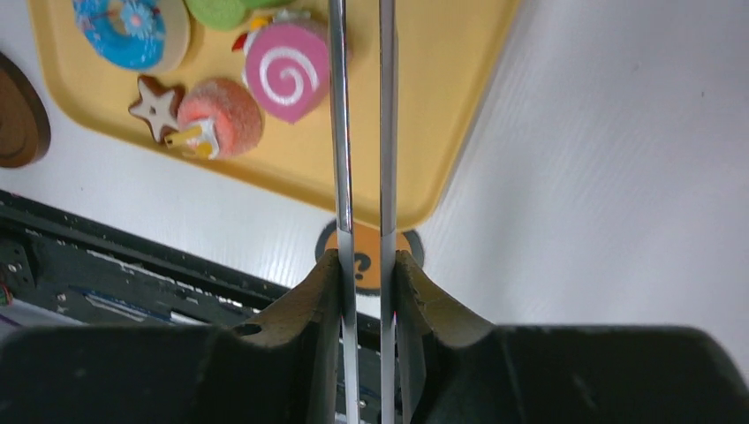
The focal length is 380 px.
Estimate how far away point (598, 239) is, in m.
0.269
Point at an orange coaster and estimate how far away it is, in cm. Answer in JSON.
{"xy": [365, 234], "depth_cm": 30.7}
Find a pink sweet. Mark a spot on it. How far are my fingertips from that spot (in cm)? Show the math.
Where the fingertips would meet: at (368, 256), depth: about 15.0 cm
Pink sweet: at (287, 66), depth: about 21.9 cm
Ahead = object depth - fingertip depth = 21.9 - 15.0 = 6.9 cm
Right of the fingertips: about -4.7 cm
Down from the fingertips: about -10.1 cm
Distance = sqrt(ahead^2 + right^2 + down^2) = sqrt(6.9^2 + (-4.7)^2 + (-10.1)^2) = 13.1 cm
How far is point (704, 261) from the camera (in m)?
0.262
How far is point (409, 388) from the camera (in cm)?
9.9
